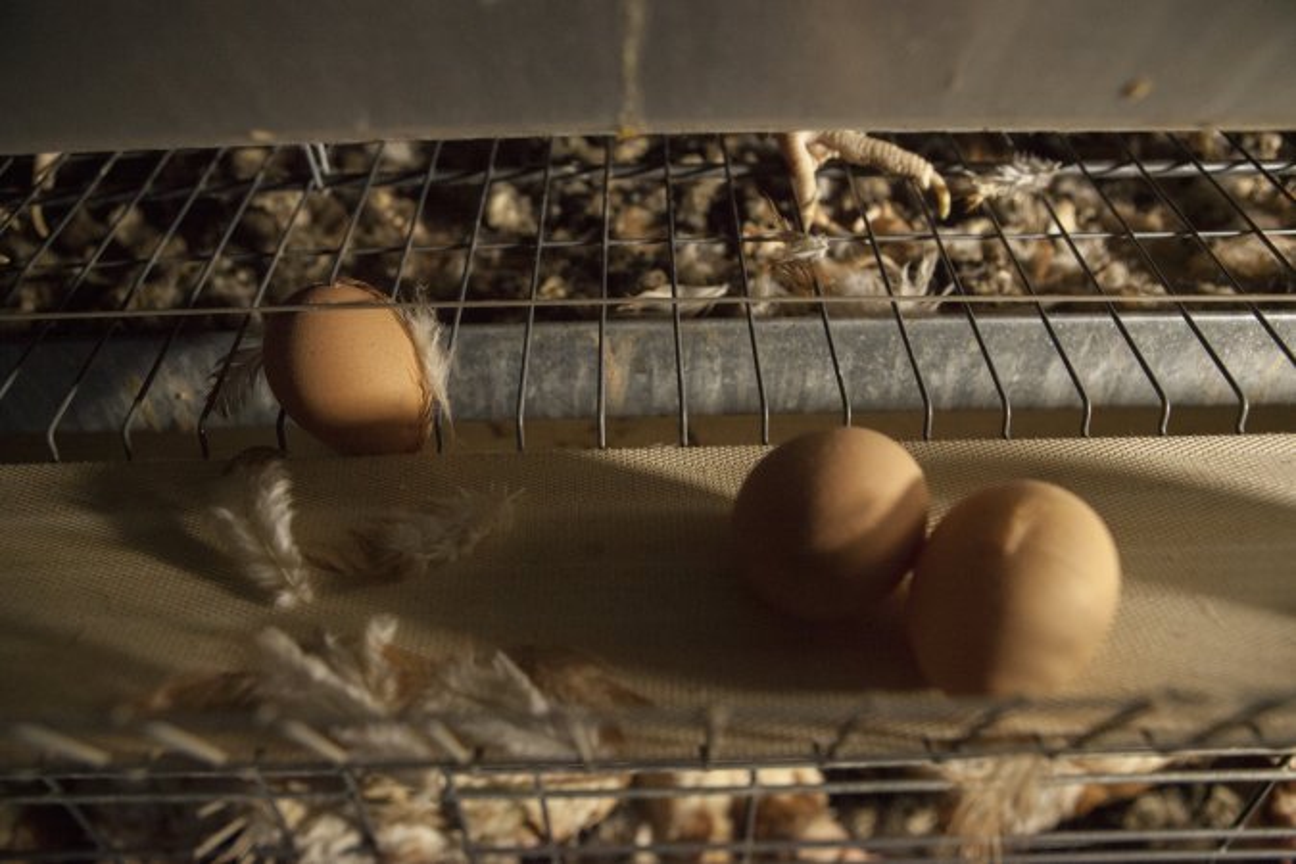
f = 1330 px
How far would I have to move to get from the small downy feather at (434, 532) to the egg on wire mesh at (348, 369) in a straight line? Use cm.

5.4

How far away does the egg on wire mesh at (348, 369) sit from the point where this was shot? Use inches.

14.4

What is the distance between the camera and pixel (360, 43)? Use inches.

11.3

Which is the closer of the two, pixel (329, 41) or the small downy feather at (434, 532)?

pixel (329, 41)

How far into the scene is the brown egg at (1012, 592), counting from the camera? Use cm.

28.6

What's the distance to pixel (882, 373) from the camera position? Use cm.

48.6

